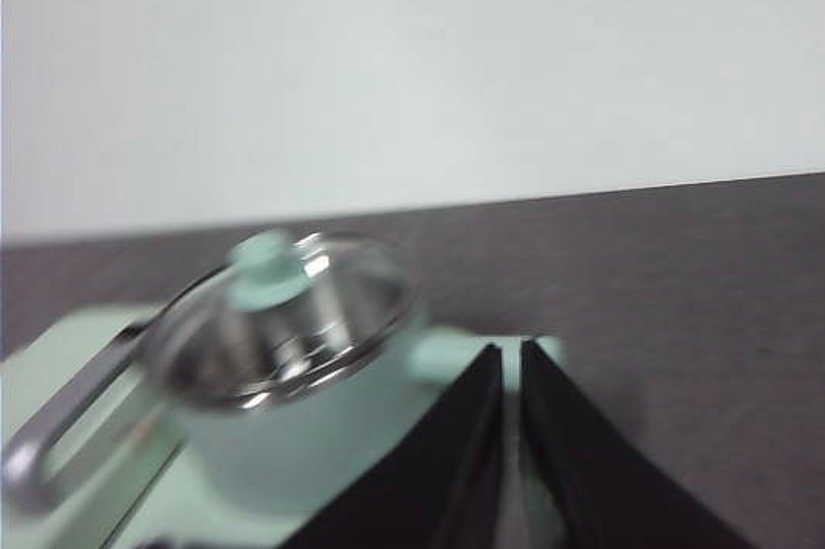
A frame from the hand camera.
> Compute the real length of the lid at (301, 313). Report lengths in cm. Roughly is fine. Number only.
15
